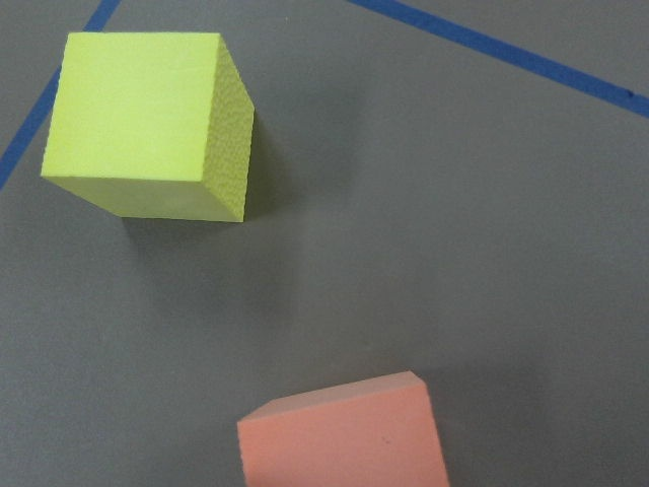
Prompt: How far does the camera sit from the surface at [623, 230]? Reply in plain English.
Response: Seen from the camera, the surface at [623, 230] lies at a depth of 21 cm.

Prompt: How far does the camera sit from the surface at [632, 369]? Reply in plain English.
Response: Seen from the camera, the surface at [632, 369] lies at a depth of 20 cm.

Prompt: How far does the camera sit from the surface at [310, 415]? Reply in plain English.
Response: Seen from the camera, the surface at [310, 415] lies at a depth of 14 cm.

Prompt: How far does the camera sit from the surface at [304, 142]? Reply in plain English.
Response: Seen from the camera, the surface at [304, 142] lies at a depth of 23 cm.

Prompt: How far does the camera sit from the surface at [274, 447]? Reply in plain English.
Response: Seen from the camera, the surface at [274, 447] lies at a depth of 14 cm.

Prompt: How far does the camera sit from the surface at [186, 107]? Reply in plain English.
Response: Seen from the camera, the surface at [186, 107] lies at a depth of 17 cm.

